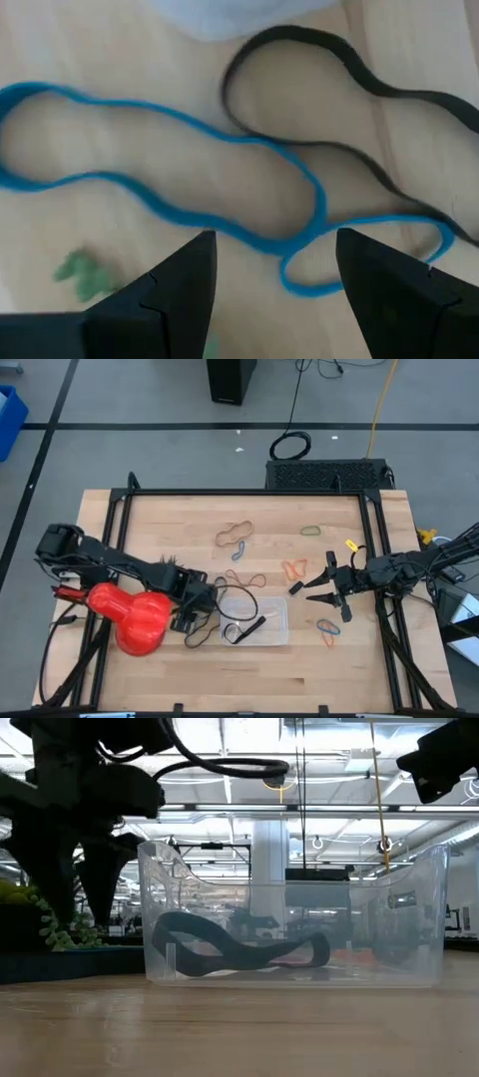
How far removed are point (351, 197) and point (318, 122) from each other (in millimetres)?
37

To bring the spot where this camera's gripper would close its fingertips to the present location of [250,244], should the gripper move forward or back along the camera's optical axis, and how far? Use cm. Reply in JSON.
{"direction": "forward", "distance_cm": 4.2}

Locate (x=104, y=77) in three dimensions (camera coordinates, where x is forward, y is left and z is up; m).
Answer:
(0.147, 0.061, 0.046)

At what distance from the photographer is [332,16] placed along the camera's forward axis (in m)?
0.138

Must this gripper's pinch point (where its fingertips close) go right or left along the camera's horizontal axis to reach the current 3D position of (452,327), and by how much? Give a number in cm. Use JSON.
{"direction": "right", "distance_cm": 2.4}

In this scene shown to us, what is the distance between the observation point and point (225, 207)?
151 mm

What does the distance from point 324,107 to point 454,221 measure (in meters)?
0.078

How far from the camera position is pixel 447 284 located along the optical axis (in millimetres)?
64

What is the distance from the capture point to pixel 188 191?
151mm

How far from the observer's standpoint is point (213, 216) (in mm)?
151

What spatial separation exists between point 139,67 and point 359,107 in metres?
0.100

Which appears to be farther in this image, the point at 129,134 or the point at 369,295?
the point at 129,134

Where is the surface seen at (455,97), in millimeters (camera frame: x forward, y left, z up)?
(136, -93, 35)

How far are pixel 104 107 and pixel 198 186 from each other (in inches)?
2.20

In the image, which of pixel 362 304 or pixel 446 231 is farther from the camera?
pixel 446 231

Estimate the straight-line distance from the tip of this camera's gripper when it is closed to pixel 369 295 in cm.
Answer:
3.6

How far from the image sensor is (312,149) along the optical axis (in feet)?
0.478

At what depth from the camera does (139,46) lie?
145mm

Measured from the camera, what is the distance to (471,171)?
0.469 feet

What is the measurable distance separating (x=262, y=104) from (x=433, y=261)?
0.108 meters

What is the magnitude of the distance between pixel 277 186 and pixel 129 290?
0.093 metres

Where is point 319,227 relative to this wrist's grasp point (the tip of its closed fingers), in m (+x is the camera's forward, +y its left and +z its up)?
(0.039, -0.025, -0.002)

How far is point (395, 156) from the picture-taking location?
0.144m

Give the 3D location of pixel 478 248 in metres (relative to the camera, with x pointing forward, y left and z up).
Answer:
(0.145, -0.110, -0.032)
